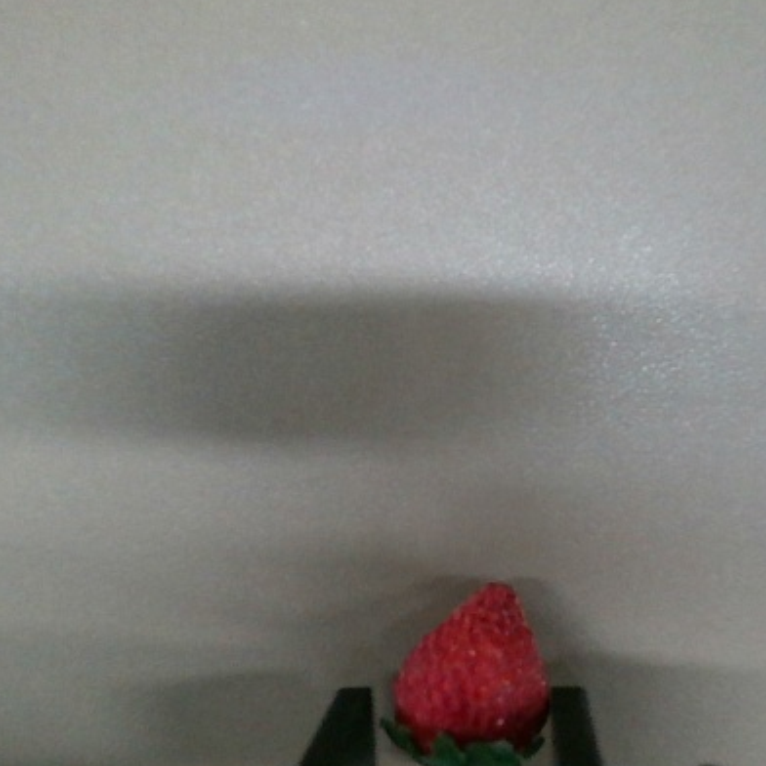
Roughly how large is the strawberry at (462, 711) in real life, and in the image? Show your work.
Real size: about 3.3 cm
Opposite edges: (417, 757), (534, 639)
Size in pixels = sqrt((534 - 417)^2 + (757 - 639)^2) = 166 px
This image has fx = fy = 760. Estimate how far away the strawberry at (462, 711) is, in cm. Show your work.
Depth = focal length * real size / size in pixels = 760 * 3.3 / 166 = 15.1 cm
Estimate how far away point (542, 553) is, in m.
0.163
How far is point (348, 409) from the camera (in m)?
0.156
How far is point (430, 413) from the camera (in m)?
0.157
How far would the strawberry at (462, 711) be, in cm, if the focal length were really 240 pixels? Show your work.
Depth = focal length * real size / size in pixels = 240 * 3.3 / 166 = 4.8 cm
